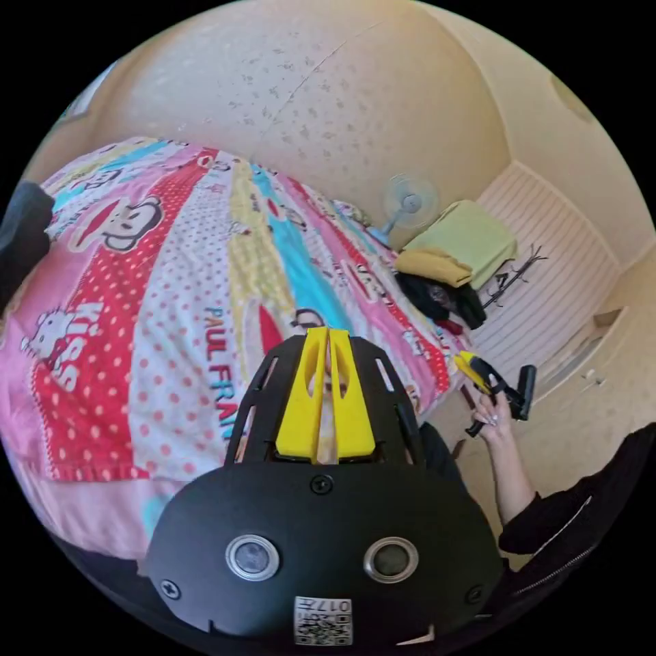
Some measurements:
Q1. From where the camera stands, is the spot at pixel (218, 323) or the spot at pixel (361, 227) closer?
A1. Of the spot at pixel (361, 227) and the spot at pixel (218, 323), the one nearer the lens is the spot at pixel (218, 323).

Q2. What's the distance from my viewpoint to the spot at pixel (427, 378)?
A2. Looking through the camera, the spot at pixel (427, 378) is about 0.446 m away.

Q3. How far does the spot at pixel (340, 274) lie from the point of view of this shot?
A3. The distance between the camera and the spot at pixel (340, 274) comes out to 0.592 m.

